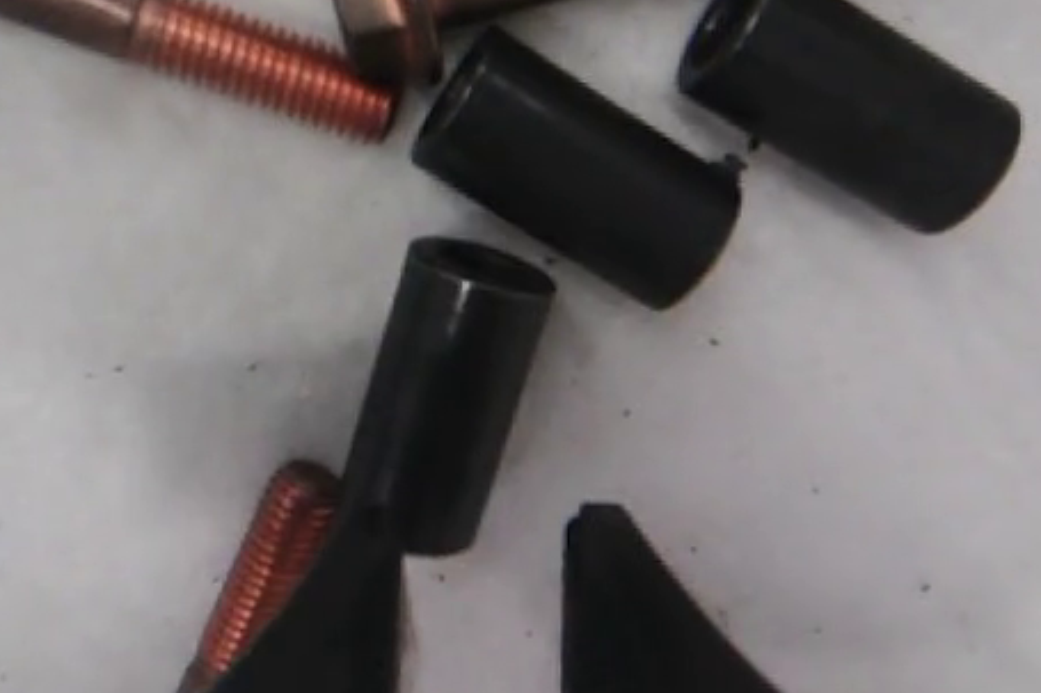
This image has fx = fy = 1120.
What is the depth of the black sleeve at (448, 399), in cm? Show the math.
True span ~ 1.6 cm
Edge pixels: (371, 374), (510, 419)
Span in the image = sqrt((510 - 371)**2 + (419 - 374)**2) = 146 px
Depth = focal length * true span / span in the image = 1120 * 1.6 / 146 = 12.3 cm
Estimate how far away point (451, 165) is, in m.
0.121
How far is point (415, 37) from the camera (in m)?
0.115
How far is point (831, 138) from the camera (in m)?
0.122
